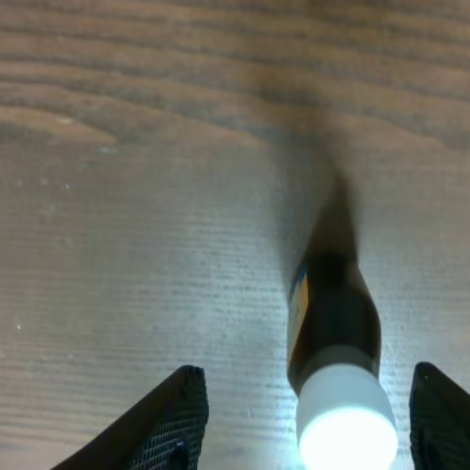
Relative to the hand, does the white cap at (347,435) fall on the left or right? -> right
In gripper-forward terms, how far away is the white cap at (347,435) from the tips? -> 0.012 m
